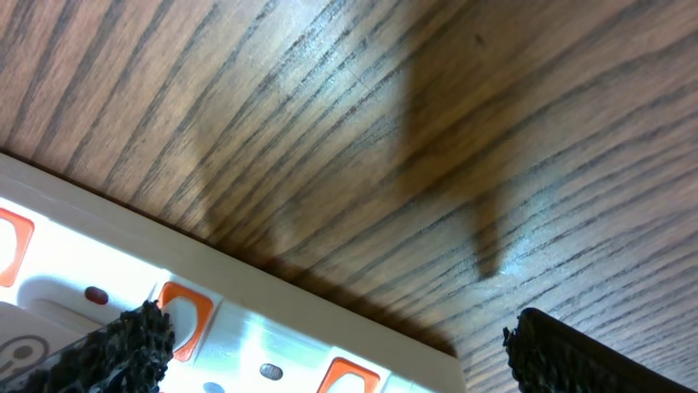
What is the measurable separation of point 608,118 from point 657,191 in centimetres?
2.6

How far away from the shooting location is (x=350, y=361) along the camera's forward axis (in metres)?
0.105

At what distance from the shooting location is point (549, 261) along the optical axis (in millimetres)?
105

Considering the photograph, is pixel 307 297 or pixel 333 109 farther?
pixel 307 297

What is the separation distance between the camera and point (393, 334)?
118 millimetres

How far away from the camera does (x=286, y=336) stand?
0.338 ft

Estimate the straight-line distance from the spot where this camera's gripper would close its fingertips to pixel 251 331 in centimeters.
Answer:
2.9

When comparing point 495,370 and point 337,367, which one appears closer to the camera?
point 337,367

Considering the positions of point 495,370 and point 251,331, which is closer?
point 251,331

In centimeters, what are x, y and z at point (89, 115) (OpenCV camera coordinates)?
(-7.6, -2.4, 10.3)

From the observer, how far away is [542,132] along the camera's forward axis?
9.0 centimetres

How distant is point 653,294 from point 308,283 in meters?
0.106

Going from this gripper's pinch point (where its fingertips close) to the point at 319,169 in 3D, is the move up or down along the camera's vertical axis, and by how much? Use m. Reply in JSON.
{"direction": "up", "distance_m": 0.042}

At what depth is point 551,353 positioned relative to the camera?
79 millimetres

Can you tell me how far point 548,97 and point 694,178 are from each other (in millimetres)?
44

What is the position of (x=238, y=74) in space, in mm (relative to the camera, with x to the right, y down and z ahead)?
(-28, -32, 93)

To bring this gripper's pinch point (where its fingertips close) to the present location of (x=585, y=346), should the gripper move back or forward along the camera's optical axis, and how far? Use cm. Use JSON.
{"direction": "back", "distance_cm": 2.5}

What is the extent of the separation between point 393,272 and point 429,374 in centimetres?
3.4

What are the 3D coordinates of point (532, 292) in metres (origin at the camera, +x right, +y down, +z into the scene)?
(0.059, 0.030, 0.110)

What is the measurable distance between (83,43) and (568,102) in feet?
0.418

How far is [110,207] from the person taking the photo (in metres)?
0.112

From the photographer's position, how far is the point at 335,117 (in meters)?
0.095

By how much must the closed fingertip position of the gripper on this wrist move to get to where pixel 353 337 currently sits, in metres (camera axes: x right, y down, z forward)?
(0.003, 0.010, 0.015)

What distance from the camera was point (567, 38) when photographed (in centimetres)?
8.1
